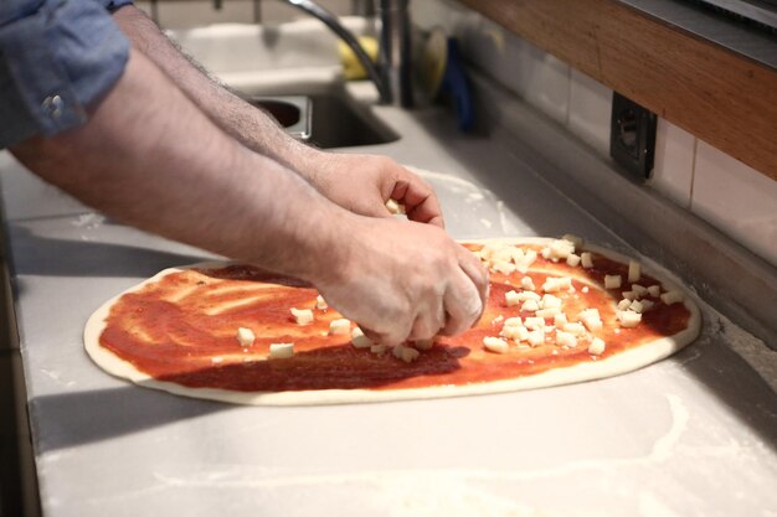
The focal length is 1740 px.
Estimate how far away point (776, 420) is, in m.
1.023
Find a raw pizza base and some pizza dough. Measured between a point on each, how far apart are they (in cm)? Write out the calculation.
Raw pizza base: at (431, 392), depth ~ 105.8 cm
Pizza dough: at (348, 352), depth ~ 111.0 cm
Offset across the image ~ 5.6 cm
Depth offset = 111.0 - 105.8 = 5.2 cm
Total distance = sqrt(offset across the image**2 + depth offset**2) = sqrt(5.6**2 + 5.2**2) = 7.6 cm
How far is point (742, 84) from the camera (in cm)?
105.5
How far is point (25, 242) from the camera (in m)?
1.303
